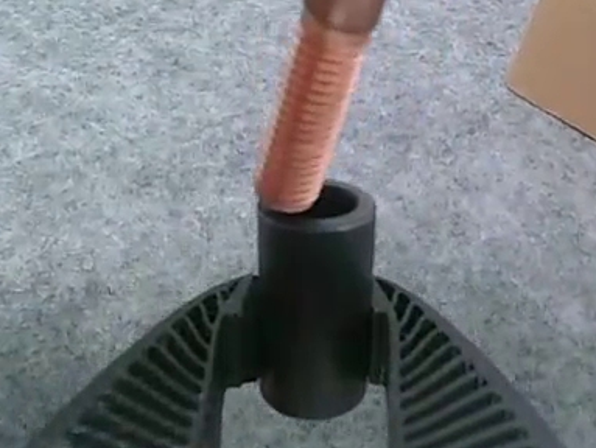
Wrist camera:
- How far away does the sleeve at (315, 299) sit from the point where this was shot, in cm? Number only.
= 11.7
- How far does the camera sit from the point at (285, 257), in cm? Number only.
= 11.6
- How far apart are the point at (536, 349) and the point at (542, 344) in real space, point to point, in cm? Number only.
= 0.3
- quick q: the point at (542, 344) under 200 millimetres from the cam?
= no
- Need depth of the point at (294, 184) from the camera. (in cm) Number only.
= 11.1
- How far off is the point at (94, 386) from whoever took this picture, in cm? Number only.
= 10.0
